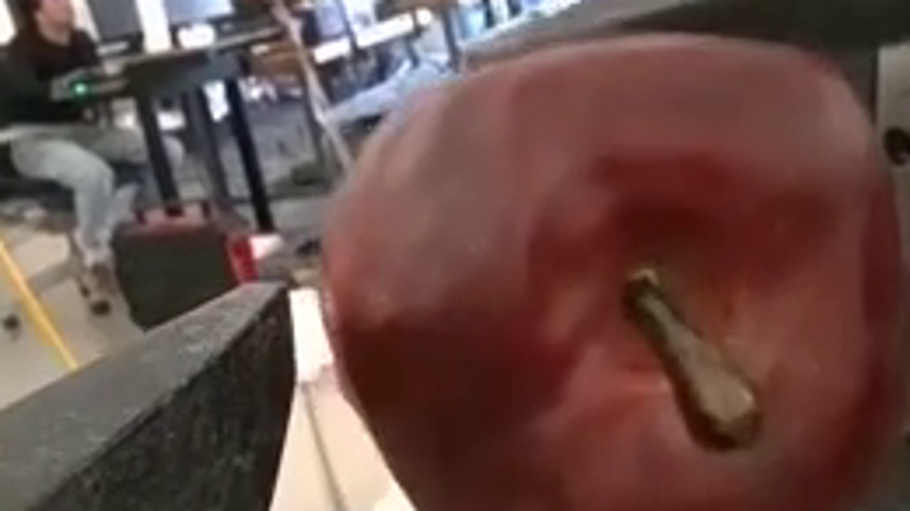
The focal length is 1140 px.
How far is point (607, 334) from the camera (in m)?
0.10
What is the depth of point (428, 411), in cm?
10.0
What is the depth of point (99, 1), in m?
3.92
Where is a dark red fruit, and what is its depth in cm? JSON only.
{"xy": [621, 327], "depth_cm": 10.0}
